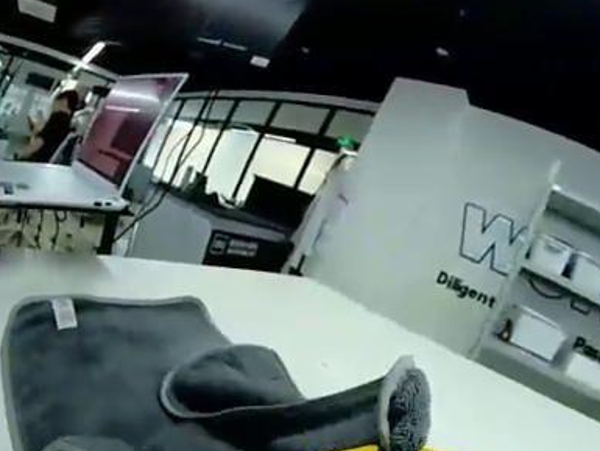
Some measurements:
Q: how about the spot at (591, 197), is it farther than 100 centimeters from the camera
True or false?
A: true
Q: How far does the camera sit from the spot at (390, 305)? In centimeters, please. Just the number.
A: 272
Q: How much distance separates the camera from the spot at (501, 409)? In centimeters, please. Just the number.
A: 52
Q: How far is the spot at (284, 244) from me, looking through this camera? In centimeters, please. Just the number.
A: 292
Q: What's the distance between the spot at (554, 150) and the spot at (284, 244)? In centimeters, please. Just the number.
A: 254
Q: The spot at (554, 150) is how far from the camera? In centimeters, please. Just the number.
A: 221
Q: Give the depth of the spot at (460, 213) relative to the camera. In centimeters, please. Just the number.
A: 256
